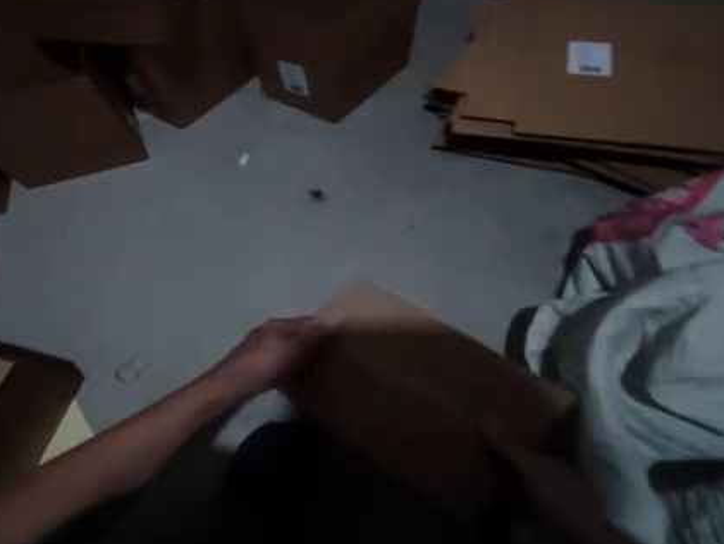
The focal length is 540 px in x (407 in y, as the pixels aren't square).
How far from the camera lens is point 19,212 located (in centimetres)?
79.1

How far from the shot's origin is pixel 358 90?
814 millimetres

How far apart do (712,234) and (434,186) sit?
333 millimetres

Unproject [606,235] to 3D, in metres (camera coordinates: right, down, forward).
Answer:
(0.265, -0.062, 0.671)

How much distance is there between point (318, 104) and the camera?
32.02 inches

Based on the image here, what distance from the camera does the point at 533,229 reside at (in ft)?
2.544

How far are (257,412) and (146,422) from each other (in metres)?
0.308

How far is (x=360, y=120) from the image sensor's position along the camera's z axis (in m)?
0.846

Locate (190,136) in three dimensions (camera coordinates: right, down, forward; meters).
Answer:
(-0.288, -0.302, 0.845)

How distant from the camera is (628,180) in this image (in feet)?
2.536

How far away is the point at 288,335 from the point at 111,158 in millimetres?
520

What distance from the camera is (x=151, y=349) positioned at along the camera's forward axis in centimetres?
72.2

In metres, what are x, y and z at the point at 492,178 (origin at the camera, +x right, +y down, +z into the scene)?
(0.184, -0.183, 0.807)

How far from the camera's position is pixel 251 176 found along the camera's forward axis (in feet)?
2.658

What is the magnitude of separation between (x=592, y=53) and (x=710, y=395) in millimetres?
573

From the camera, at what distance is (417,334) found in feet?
1.739
